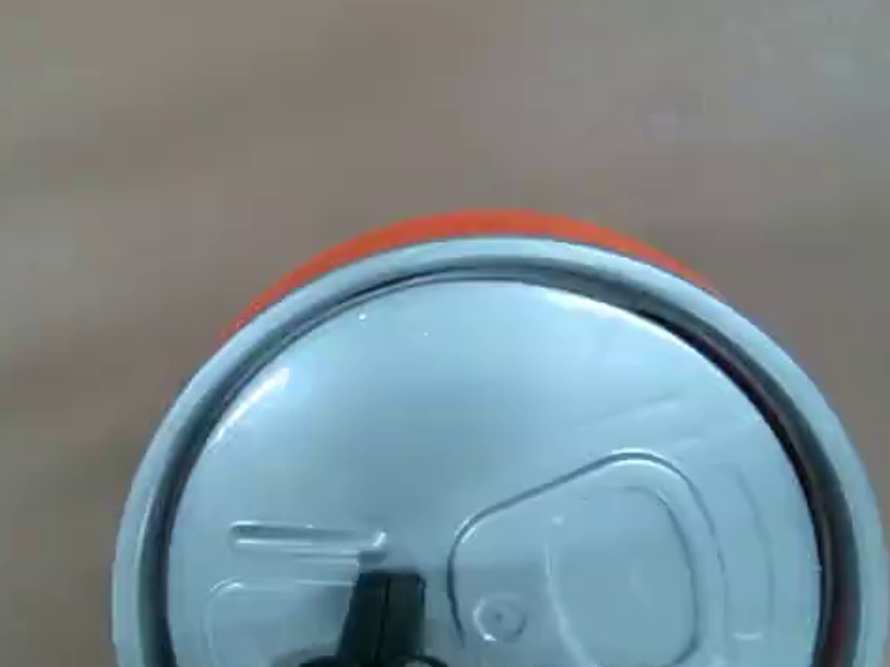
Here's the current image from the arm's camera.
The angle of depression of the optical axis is 85 degrees.
